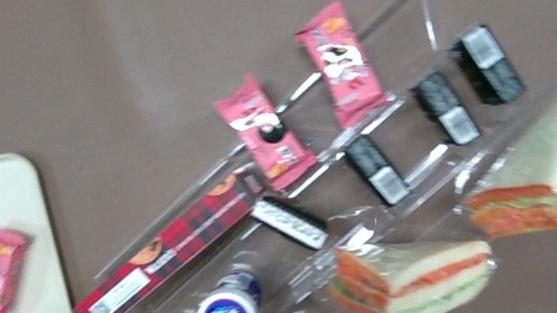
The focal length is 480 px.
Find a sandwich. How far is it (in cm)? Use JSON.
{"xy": [394, 284], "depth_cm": 34.6}
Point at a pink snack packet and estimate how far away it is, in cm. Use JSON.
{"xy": [274, 147], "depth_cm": 52.8}
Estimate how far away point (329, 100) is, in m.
0.577
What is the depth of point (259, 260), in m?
0.596
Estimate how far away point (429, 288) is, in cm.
37.9
